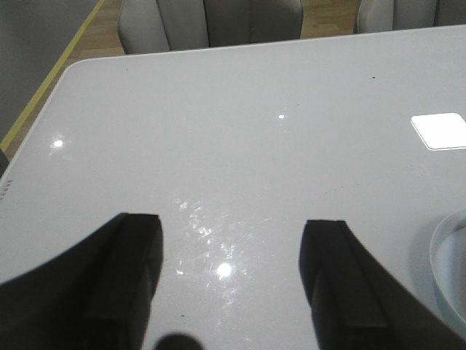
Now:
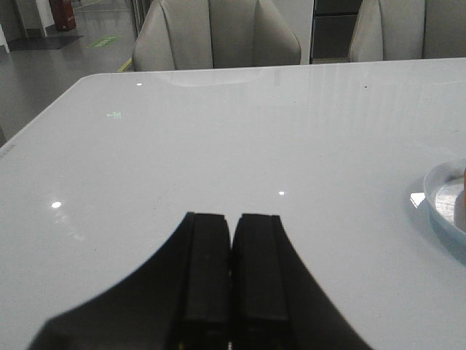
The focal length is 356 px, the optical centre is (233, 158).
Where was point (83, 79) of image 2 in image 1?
[71, 68]
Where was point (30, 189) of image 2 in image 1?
[37, 246]
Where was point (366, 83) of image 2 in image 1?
[375, 71]
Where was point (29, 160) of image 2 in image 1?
[30, 202]
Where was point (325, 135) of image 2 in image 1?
[330, 159]
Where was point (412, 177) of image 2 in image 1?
[419, 223]
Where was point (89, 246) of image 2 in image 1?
hidden
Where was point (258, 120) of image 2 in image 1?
[261, 135]
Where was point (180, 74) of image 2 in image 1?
[173, 56]
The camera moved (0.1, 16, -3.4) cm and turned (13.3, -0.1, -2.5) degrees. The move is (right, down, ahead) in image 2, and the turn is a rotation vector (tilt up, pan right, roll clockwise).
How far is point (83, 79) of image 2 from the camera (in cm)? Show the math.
Same point in image 1: (71, 68)
Lens distortion: small
Without the rotation = (71, 68) rotated by (-13.3, 0.1, 2.5) degrees = (79, 146)
Disparity in y = 146 - 79 = 67 px
Pixels from centre = 146 - 158 = -12 px
Depth = (focal length * move down - pixels from centre * move ahead) / disparity = (356 * 16 - (-12) * (-3.4)) / 67 = (5696 - 40.8) / 67 = 5655.2 / 67 = 84.4 cm
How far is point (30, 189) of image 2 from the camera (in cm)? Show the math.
Same point in image 1: (37, 246)
Lens distortion: small
Without the rotation = (37, 246) rotated by (-13.3, 0.1, 2.5) degrees = (15, 331)
Disparity in y = 331 - 189 = 142 px
Pixels from centre = 331 - 158 = 173 px
Depth = (focal length * move down - pixels from centre * move ahead) / disparity = (356 * 16 - 173 * (-3.4)) / 142 = (5696 - (-588.2)) / 142 = 6284.2 / 142 = 44.3 cm
